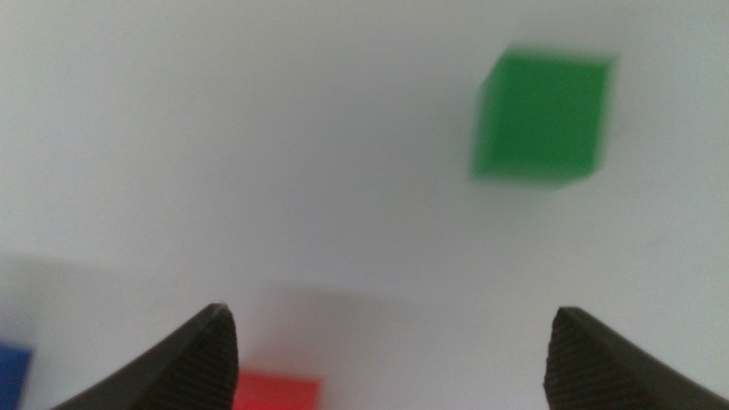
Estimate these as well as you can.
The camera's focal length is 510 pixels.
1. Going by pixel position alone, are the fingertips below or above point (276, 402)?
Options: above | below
above
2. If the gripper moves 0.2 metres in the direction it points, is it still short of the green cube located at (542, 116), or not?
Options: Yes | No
No
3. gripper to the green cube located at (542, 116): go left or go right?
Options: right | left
right
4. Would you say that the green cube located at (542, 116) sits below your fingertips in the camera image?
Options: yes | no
no
